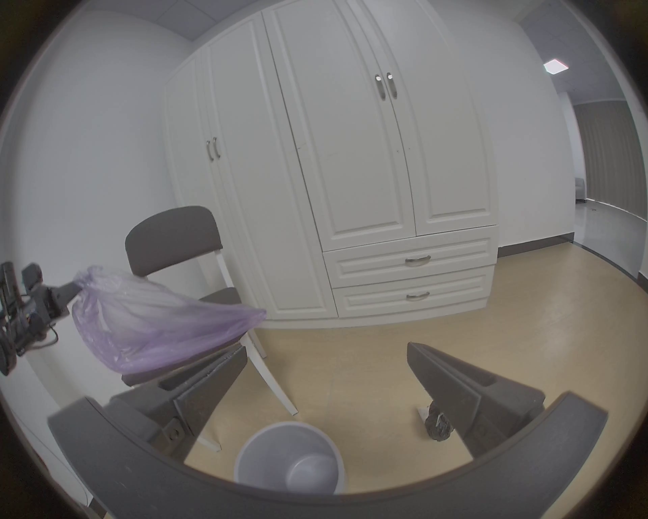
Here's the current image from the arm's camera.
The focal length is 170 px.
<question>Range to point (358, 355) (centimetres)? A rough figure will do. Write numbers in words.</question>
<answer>seventy-two centimetres</answer>
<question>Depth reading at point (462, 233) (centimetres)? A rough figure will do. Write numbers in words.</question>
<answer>sixty centimetres</answer>
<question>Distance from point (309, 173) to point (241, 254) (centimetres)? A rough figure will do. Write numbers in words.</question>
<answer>fifty-three centimetres</answer>
